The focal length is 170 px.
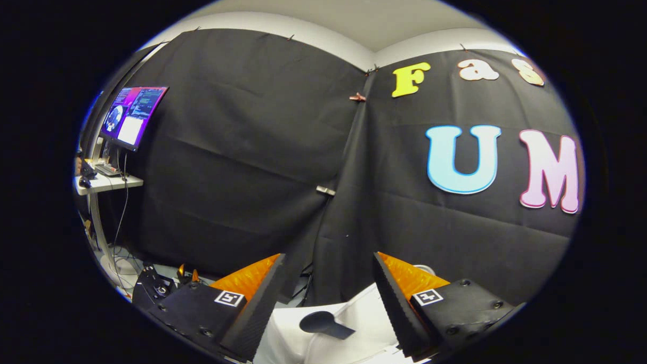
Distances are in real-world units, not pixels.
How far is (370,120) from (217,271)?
1632 mm

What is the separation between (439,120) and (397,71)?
0.79 metres

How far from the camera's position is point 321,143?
100.5 centimetres

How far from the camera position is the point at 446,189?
1.942 ft

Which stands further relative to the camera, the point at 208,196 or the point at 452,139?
the point at 208,196

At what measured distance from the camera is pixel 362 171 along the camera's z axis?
1.02 meters

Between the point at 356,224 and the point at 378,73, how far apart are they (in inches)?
60.65

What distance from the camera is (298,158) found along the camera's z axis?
934 millimetres

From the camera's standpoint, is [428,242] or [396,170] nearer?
[428,242]

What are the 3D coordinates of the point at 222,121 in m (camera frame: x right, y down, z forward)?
(-0.500, -0.345, 0.711)

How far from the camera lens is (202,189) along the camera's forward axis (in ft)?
2.42

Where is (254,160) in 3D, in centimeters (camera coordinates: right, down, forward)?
(-34.5, -12.6, 82.2)

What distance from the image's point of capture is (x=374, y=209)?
88.5 centimetres

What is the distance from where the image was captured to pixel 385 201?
0.84 m

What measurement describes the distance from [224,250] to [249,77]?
116.0 cm

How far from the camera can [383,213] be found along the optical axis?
2.692 feet

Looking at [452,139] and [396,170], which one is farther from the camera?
[396,170]
